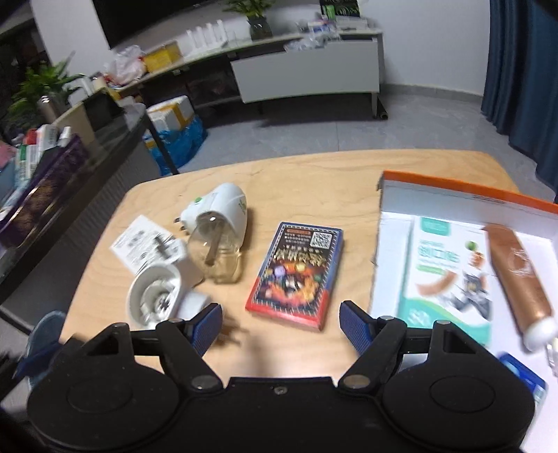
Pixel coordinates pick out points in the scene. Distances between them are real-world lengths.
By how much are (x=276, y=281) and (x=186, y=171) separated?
1.045 m

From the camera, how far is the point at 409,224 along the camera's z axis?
0.726 feet

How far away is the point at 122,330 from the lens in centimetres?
7.6

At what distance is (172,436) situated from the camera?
0.038 metres

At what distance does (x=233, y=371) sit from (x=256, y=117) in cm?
134.8

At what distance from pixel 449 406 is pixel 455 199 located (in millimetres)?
210

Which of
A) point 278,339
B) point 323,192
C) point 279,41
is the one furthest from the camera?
point 279,41

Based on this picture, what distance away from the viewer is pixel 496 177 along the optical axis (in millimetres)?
242

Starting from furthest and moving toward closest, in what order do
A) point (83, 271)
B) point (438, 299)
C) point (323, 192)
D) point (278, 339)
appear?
1. point (83, 271)
2. point (323, 192)
3. point (278, 339)
4. point (438, 299)

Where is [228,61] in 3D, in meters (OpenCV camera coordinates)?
(-0.238, -0.858, 0.978)

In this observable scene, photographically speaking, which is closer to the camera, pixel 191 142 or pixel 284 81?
pixel 284 81

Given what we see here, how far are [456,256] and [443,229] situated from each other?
2.6cm

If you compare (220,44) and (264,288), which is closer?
(264,288)

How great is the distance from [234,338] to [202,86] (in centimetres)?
130.7

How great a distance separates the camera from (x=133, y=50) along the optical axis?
97.9 cm

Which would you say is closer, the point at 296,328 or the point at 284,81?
the point at 296,328

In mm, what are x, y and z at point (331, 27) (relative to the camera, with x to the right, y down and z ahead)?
(224, -952, 824)

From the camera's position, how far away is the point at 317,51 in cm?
79.5

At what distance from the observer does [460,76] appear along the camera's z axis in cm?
100.2

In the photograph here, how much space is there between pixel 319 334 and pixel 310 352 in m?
0.016

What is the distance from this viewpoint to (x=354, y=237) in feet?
0.754

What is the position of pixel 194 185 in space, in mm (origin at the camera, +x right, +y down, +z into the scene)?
(-115, -81, 334)

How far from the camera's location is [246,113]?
1.335 meters
